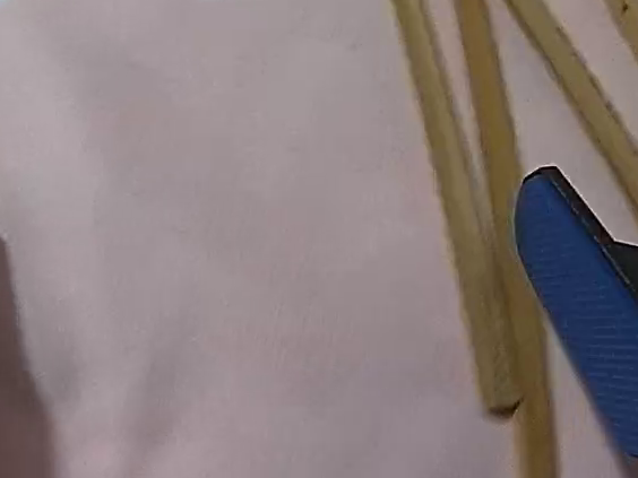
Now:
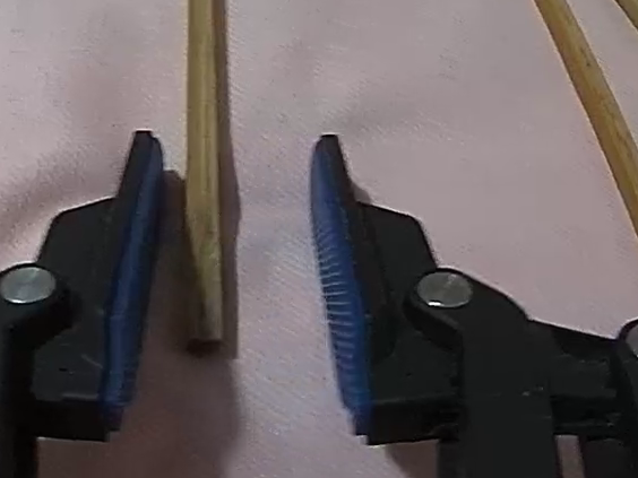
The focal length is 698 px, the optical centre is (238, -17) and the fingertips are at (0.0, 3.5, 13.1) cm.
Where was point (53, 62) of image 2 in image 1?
out of view
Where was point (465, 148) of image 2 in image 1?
[295, 258]
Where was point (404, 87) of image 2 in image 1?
[233, 183]
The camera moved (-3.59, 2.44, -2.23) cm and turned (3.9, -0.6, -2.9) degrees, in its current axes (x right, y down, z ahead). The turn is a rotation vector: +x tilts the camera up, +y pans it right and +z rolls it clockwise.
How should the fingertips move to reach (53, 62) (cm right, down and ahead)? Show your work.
In image 1: out of view, so can't triangulate
Depth ≈ 14.3 cm
Right of the camera = (x - centre x) × depth / focal length = (53 - 238) × 14.3 / 698 = -3.8 cm
Down from the camera = (y - centre y) × depth / focal length = (62 - (-17)) × 14.3 / 698 = 1.6 cm
From the fingertips = (right, down, depth) - fingertips = (-3.8, 1.6, 14.3) - (0.0, 3.5, 13.1) = (-3.8, -1.9, 1.2) cm
Between the fingers? no
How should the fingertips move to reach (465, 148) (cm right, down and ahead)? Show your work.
In image 1: (295, 258)
Lens distortion: significant, but it mostly cancels in the depth
With the camera's turn undone = (295, 258) rotated by (-3.9, 0.6, 2.9) degrees = (289, 318)
Parallax in x = 289 - 465 = -176 px
Pixels from centre = 289 - 238 = 51 px
Depth = (focal length × move right - pixels from centre × move ahead) / parallax = (698 × (-3.59) - 51 × (-2.23)) / (-176) = (-2505.82 - (-113.73)) / (-176) = -2392.09 / (-176) = 13.6 cm
Right of the camera ≈ 4.7 cm
Down from the camera ≈ 3.4 cm
From the fingertips = (right, down, depth) - fingertips = (4.7, 3.4, 13.6) - (0.0, 3.5, 13.1) = (4.7, -0.1, 0.5) cm
Between the fingers? maybe
